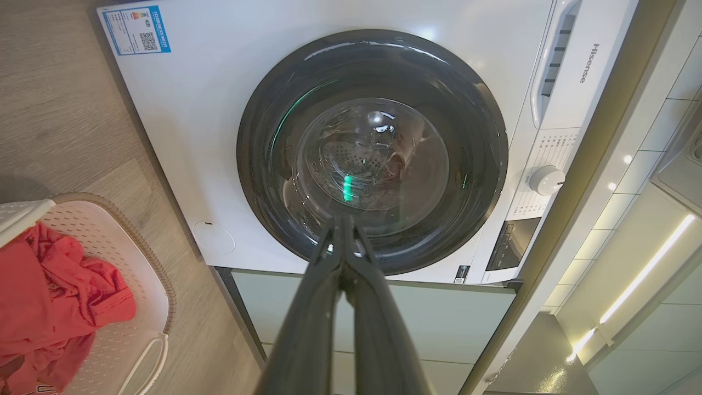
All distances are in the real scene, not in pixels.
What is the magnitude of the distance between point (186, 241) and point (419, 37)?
0.707 metres

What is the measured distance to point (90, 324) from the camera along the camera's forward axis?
1.259 ft

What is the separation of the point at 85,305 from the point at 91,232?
115 mm

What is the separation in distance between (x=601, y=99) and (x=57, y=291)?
0.848 metres

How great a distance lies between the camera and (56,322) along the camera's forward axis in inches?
13.49

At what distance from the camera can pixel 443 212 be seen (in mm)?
516

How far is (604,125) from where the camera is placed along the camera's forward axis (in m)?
0.409

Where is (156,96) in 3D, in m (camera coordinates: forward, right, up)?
(0.484, -0.356, 0.170)

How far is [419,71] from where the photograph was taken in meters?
0.370

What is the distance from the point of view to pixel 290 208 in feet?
1.791

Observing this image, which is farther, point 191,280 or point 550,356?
point 550,356

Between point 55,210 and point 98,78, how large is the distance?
270 millimetres

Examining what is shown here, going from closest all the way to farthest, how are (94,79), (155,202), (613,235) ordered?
1. (94,79)
2. (155,202)
3. (613,235)

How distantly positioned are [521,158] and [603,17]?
21.6 centimetres

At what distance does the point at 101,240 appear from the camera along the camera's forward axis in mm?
369

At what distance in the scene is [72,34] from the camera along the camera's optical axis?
1.330 feet

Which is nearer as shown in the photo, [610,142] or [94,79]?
[610,142]

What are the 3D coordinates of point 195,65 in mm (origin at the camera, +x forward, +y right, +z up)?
(442, -258, 208)

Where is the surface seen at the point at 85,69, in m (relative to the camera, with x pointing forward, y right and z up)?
(0.430, -0.447, 0.203)

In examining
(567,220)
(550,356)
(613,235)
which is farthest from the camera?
(550,356)

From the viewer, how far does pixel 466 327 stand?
76.7cm

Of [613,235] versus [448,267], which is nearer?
[448,267]

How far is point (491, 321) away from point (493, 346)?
0.462ft
